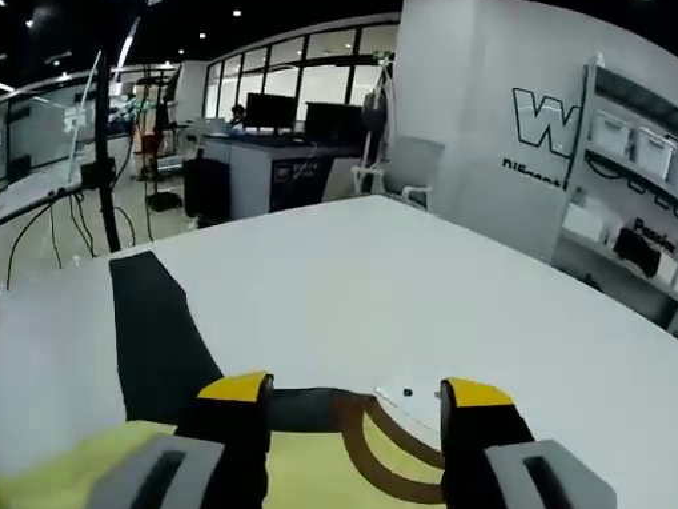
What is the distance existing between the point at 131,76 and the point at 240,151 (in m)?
4.632

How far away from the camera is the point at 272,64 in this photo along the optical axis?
13.079 feet

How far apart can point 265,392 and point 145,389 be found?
20.8 cm

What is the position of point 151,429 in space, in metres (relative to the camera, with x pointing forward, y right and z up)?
(0.161, -0.156, -0.145)

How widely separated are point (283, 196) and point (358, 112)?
1.540 m

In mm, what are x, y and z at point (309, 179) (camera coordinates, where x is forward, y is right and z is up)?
(2147, -230, 589)

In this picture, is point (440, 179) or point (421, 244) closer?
point (421, 244)

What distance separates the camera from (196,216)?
2.352 metres

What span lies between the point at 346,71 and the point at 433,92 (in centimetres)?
178.4

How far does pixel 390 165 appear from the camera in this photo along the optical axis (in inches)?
84.64

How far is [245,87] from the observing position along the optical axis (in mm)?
4572

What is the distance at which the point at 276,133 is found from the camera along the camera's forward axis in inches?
101.36

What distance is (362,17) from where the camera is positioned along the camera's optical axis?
2.656 m

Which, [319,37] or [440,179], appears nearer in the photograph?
[440,179]

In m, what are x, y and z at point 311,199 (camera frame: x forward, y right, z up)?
(2.256, -0.227, 0.449)

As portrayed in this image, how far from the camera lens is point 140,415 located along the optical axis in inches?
6.82

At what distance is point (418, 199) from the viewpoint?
5.874ft

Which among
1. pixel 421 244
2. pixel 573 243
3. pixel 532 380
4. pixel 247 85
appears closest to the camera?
pixel 532 380

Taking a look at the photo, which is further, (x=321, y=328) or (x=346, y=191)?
(x=346, y=191)

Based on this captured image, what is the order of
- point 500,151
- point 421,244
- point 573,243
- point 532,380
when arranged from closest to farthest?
point 532,380 < point 421,244 < point 573,243 < point 500,151

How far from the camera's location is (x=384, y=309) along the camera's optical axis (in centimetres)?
37.5

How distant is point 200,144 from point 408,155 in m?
2.058

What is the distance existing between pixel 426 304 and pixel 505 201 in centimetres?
78.1
